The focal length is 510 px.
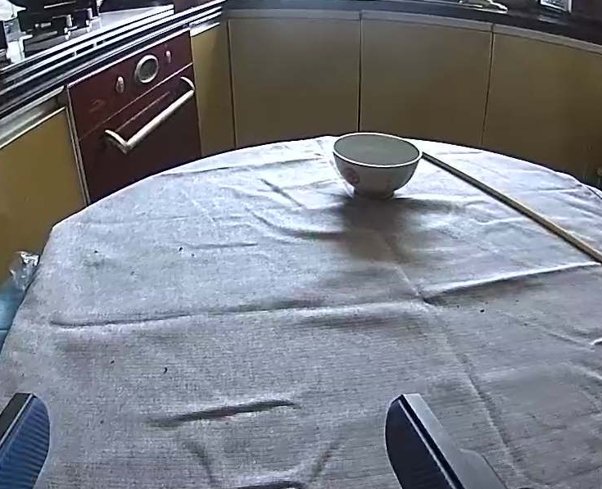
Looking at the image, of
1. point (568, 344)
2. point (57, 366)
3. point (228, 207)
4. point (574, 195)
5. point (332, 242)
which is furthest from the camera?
point (574, 195)

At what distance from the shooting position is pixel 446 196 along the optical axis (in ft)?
2.144

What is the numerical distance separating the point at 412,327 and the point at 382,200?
0.240m

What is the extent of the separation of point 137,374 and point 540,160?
1.600 meters

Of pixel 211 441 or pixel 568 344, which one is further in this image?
pixel 568 344

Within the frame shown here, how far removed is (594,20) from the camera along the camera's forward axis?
4.799 feet

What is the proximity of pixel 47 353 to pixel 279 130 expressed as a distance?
4.545ft

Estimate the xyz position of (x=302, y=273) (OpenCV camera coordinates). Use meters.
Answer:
(0.002, 0.029, 0.500)

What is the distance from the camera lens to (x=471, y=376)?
0.387 metres

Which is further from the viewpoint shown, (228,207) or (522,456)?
(228,207)

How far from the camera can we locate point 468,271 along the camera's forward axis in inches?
20.10

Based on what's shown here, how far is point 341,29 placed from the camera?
1491mm

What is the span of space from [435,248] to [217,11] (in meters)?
1.190

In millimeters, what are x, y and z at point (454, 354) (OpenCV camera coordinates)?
(133, 91, 409)

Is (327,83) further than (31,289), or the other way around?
(327,83)

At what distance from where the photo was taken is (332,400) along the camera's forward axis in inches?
14.37

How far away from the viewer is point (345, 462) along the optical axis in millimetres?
319

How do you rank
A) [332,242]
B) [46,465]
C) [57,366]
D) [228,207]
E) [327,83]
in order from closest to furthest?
[46,465] < [57,366] < [332,242] < [228,207] < [327,83]

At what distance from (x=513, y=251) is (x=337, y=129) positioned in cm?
117.4

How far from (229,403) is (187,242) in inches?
9.30

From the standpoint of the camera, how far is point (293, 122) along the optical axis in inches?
65.28

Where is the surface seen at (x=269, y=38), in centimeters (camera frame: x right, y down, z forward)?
(-8.2, -66.3, 153.1)

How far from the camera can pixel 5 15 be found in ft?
3.904
